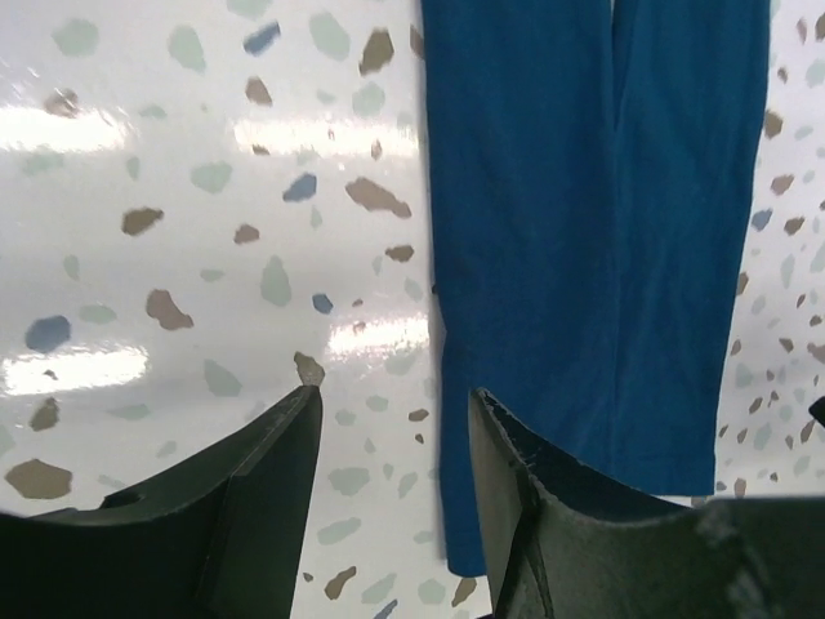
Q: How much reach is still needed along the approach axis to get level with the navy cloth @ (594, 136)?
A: About 15.0 centimeters
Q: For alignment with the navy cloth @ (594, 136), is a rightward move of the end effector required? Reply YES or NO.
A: YES
